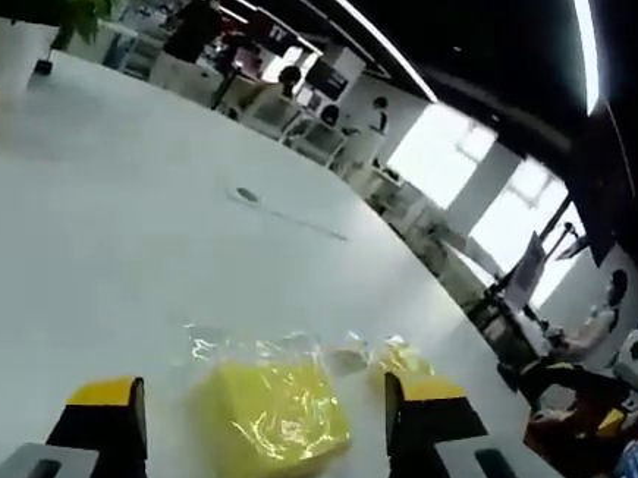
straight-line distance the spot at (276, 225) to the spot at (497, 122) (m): 5.3
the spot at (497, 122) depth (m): 4.3
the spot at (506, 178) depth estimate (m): 4.4
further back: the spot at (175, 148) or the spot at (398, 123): spot at (398, 123)
